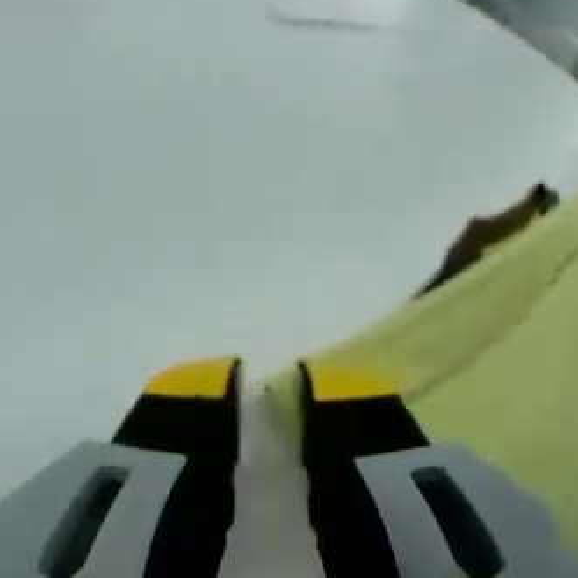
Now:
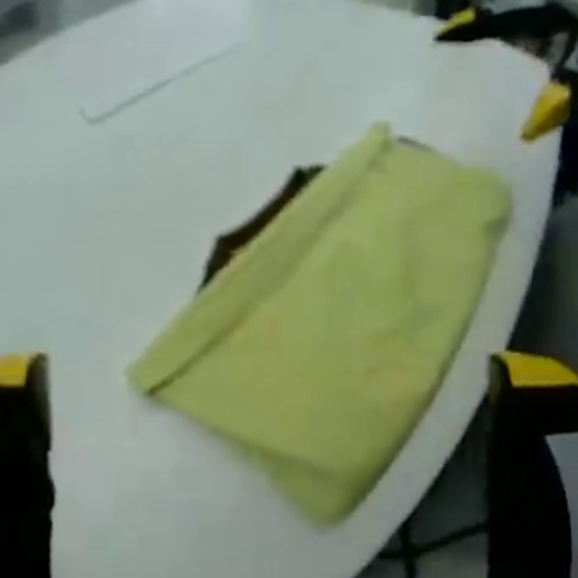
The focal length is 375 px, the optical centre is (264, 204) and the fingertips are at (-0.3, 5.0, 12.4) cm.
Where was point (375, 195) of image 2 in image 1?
out of view
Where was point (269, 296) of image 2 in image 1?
[501, 338]
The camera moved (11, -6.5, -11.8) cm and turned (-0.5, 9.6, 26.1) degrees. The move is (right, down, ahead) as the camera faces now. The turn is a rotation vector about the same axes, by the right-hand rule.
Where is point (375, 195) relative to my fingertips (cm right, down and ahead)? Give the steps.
Same point in image 1: out of view, so can't triangulate
Depth ≈ 35.6 cm
Right of the camera ≈ 10.8 cm
Down from the camera ≈ -0.9 cm
From the fingertips = (right, down, depth) - fingertips = (10.8, -0.9, 35.6) - (-0.3, 5.0, 12.4) = (11.1, -5.9, 23.2) cm
Between the fingers? no
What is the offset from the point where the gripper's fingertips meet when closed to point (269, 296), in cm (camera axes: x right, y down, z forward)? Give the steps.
Same point in image 1: (501, 338)
Lens distortion: too large to triangulate
Depth ≈ 28.8 cm
Right of the camera = (x - centre x) × depth / focal length = (269 - 264) × 28.8 / 375 = 0.4 cm
Down from the camera = (y - centre y) × depth / focal length = (296 - 204) × 28.8 / 375 = 7.1 cm
From the fingertips = (right, down, depth) - fingertips = (0.4, 7.1, 28.8) - (-0.3, 5.0, 12.4) = (0.7, 2.1, 16.4) cm
Between the fingers? no
